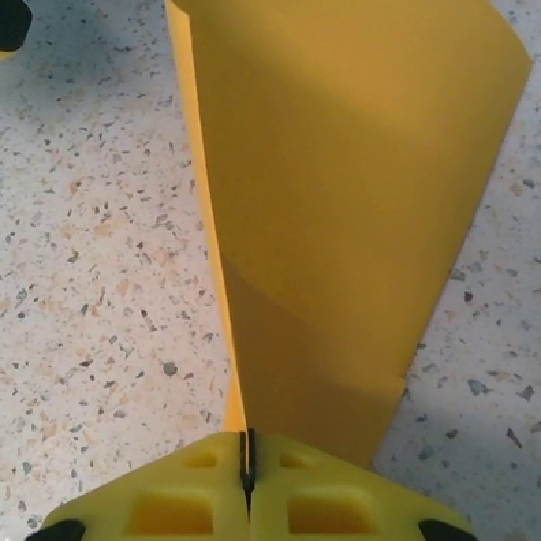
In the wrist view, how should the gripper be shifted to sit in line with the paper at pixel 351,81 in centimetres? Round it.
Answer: 3 to the right / 5 up
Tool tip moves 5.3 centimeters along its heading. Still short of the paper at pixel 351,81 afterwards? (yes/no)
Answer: Yes.
